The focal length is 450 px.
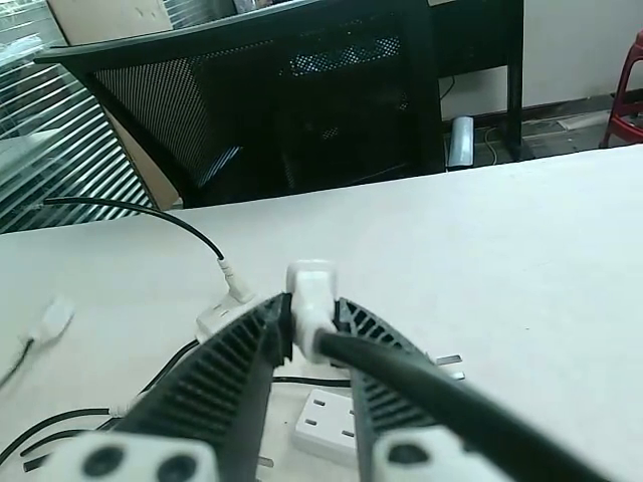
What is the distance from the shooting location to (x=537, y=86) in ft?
6.379

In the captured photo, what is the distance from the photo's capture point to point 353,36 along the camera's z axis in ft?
1.694

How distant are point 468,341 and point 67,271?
15.84 inches

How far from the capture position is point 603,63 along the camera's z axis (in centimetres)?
184.4

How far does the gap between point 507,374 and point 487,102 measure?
194.6 centimetres

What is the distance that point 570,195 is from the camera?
0.401 meters

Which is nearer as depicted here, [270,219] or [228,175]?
[270,219]

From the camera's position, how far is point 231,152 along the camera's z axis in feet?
2.207

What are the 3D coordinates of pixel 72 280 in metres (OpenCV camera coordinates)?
(-0.255, 0.039, 0.452)

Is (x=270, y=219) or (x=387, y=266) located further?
(x=270, y=219)

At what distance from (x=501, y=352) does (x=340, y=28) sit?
39.5 centimetres

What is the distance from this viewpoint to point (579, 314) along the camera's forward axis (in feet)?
0.972

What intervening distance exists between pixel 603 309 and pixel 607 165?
7.56 inches

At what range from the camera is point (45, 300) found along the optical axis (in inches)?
17.03

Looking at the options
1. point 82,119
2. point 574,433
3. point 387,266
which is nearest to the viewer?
point 574,433

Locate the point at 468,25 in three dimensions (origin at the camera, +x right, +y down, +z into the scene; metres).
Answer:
(0.446, -0.692, 1.460)

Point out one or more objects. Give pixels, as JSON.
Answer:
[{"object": "round black cord", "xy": [422, 386]}]

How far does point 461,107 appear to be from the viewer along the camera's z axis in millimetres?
2025
